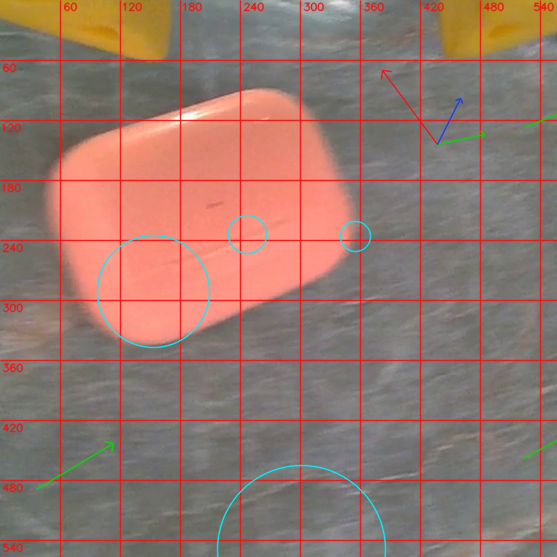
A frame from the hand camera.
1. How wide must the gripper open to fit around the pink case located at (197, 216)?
about 0.060m
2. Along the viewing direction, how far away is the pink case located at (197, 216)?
about 0.105m
